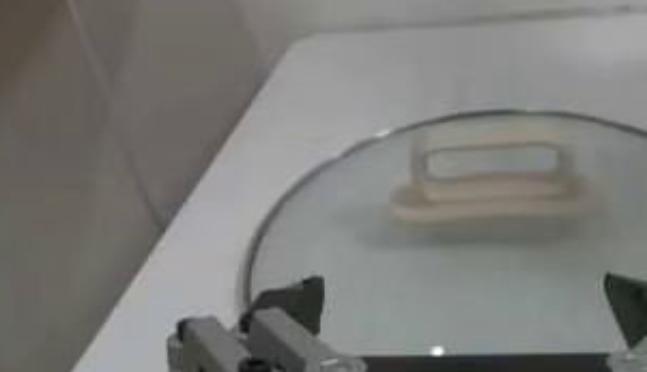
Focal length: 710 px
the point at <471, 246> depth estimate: 39.8 cm
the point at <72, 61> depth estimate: 82.0 cm
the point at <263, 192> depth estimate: 49.5 cm
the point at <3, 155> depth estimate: 91.6 cm
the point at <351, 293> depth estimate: 39.1 cm
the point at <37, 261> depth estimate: 100.4 cm
